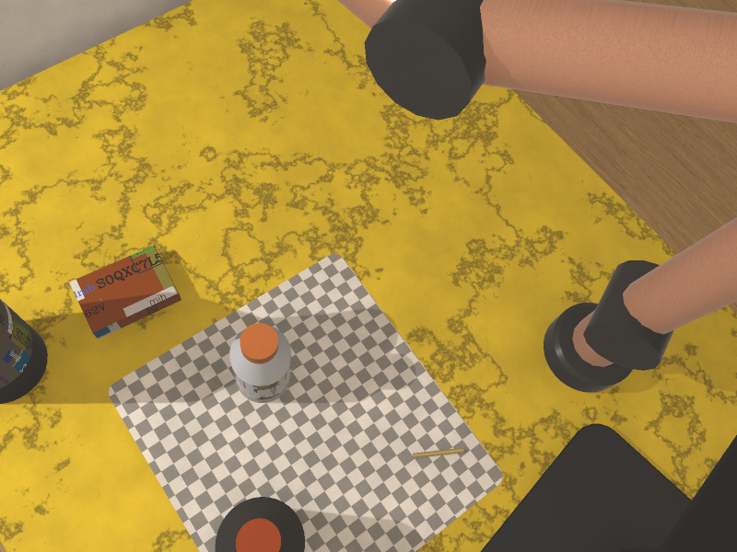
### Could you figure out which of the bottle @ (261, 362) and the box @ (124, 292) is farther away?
The box

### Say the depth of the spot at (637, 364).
56.5 cm

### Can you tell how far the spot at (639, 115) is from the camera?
172.8 cm

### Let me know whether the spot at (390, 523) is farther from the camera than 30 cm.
Yep

